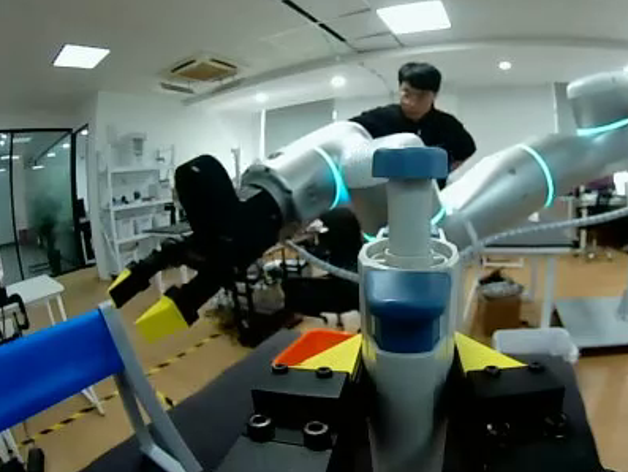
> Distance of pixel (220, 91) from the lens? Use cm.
460.2 cm, roughly.
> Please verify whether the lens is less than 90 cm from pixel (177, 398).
no
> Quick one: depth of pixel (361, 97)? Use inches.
Somewhere near 213.0 in.
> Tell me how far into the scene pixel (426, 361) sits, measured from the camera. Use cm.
Pixel (426, 361) sits about 8.1 cm away.
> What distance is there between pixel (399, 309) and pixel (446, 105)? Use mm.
The distance is about 5342 mm.
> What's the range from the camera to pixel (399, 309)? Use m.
Its depth is about 0.076 m.
